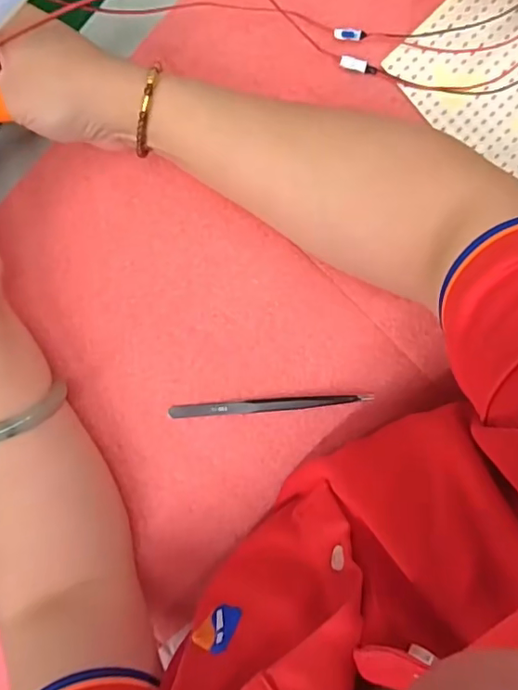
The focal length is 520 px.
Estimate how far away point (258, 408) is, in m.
0.346
